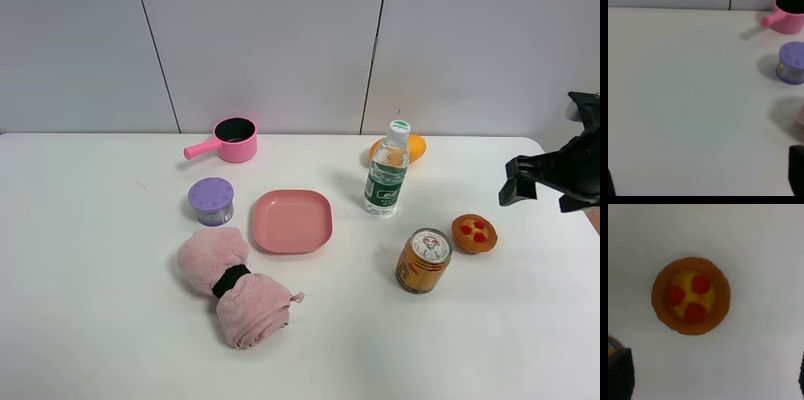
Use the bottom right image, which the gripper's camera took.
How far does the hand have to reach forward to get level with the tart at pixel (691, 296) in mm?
Depth-wise, along the approach, the tart at pixel (691, 296) lies in front of the fingers by 111 mm.

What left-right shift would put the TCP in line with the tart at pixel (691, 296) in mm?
Relative to the jaws, the side-to-side position of the tart at pixel (691, 296) is 25 mm to the left.

